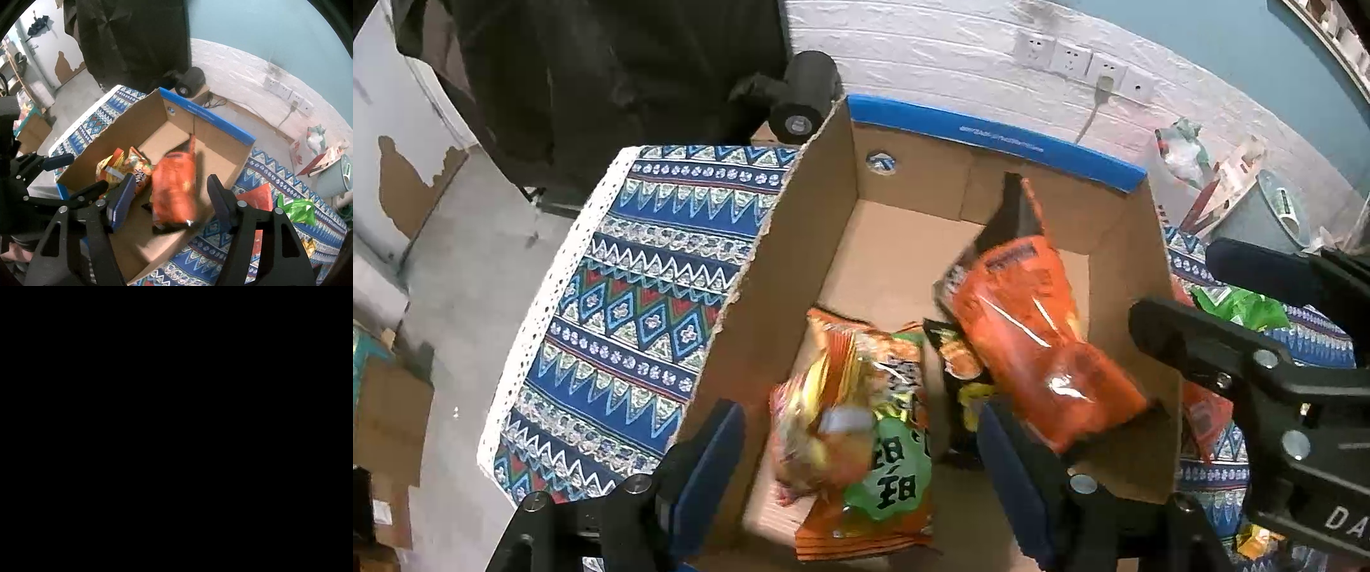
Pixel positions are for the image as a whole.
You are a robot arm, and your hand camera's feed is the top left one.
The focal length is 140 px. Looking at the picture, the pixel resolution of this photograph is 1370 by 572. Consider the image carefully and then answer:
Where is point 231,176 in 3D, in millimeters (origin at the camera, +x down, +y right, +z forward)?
(65, 115, 235)

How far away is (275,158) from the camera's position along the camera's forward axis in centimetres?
63.7

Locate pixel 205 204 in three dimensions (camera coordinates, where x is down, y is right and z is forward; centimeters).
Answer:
(12.6, 6.9, 24.7)

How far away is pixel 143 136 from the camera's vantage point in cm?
33.4

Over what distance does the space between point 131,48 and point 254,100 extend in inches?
29.59

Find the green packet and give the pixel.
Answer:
(295, 209)

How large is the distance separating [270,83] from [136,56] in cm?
71.0

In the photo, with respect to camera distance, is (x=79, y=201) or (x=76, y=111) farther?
(x=76, y=111)

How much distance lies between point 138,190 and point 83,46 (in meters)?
0.712

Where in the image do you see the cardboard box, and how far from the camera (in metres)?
[141, 123], 0.305 metres

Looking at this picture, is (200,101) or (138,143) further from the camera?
(200,101)

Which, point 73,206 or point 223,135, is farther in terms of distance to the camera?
point 223,135

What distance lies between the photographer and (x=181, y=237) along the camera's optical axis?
0.219m

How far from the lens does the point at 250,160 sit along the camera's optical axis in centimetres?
27.5

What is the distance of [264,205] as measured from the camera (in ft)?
0.632

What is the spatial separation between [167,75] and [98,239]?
832 mm

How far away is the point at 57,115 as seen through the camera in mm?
1166

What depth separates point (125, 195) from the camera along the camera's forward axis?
0.085 metres

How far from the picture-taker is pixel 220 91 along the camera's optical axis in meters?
0.853
